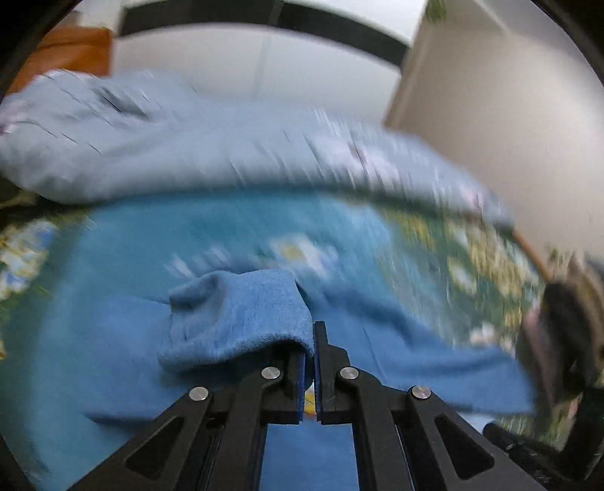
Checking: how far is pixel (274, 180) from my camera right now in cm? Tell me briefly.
In this image, the depth of pixel (274, 180) is roughly 38 centimetres.

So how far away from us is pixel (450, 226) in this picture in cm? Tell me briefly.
Relative to the camera, pixel (450, 226) sits at a depth of 53 centimetres.

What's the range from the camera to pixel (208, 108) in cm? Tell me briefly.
In camera coordinates, pixel (208, 108) has a depth of 57 centimetres.

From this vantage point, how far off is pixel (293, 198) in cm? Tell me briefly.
Measured from the camera, pixel (293, 198) is 42 centimetres away.

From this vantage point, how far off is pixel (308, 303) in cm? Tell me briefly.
The range from the camera to pixel (308, 303) is 27 centimetres.

